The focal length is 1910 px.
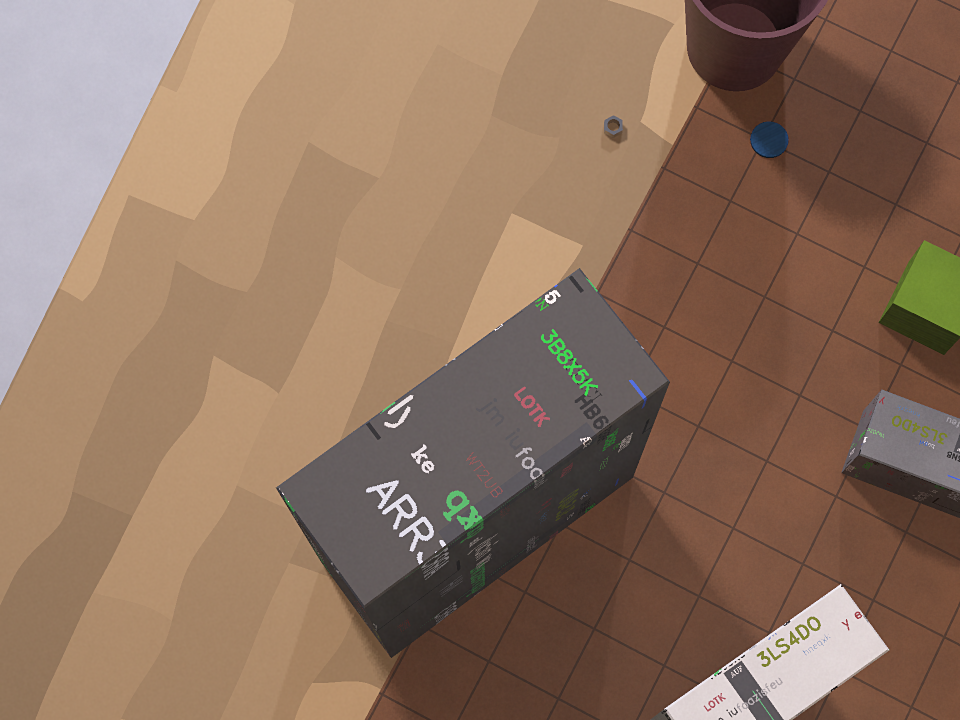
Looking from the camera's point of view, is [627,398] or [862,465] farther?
[862,465]

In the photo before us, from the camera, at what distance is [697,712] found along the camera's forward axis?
2.487 feet

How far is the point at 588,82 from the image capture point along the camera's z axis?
40.10 inches

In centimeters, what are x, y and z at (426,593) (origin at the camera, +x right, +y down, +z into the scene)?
(-2.3, 10.1, 82.3)

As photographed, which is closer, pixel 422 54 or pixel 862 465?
pixel 862 465

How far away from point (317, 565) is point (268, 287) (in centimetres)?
14.8

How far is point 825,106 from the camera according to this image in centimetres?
101.3

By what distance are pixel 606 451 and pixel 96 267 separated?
1.062 feet

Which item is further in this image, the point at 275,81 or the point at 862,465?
the point at 275,81

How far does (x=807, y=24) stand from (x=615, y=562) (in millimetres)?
281

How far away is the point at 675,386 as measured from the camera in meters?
0.976

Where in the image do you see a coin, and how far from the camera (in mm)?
(769,139), 1006 mm

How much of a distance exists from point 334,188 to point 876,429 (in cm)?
30.7

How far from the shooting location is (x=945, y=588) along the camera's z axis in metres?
0.949

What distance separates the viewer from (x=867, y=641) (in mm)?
764

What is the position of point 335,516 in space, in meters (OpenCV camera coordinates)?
(-0.057, 0.062, 0.749)

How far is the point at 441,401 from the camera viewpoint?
76.0 cm

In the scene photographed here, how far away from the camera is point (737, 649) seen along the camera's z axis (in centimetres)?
94.3
